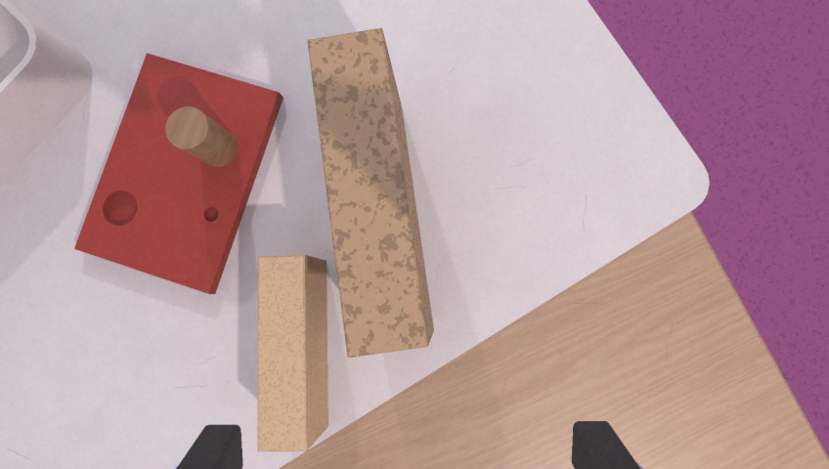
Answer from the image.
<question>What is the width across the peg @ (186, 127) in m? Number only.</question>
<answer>0.022</answer>
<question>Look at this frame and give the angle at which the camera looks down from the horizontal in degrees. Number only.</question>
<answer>83</answer>
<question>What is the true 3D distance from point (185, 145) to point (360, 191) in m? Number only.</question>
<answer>0.112</answer>
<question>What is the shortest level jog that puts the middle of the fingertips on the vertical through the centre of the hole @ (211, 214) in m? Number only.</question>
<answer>0.145</answer>
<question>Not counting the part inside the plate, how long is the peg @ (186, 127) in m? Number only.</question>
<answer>0.040</answer>
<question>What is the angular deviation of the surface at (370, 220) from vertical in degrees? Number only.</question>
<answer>90</answer>
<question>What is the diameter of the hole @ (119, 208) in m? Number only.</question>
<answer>0.020</answer>
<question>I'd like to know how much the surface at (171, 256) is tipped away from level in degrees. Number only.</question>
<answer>0</answer>
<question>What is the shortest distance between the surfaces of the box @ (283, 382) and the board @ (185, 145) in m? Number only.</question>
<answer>0.033</answer>
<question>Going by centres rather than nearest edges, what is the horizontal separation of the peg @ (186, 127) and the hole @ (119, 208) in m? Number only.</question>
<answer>0.065</answer>
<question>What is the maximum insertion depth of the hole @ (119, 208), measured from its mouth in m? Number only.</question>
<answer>0.006</answer>
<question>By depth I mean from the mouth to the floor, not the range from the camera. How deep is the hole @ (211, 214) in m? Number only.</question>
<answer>0.005</answer>
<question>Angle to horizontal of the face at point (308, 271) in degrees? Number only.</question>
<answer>89</answer>
